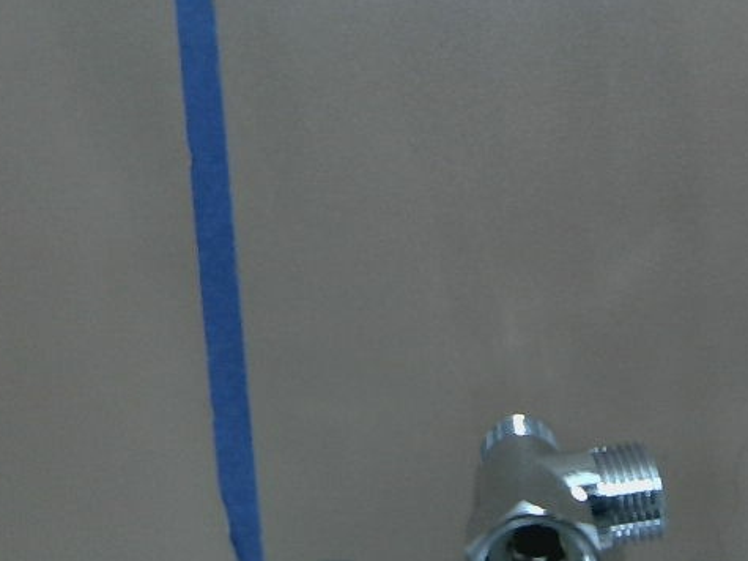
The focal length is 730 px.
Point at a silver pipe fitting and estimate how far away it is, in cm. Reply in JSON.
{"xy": [555, 508], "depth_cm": 13.5}
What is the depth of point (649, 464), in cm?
15.2
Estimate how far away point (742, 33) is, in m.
0.18
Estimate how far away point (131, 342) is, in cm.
18.4
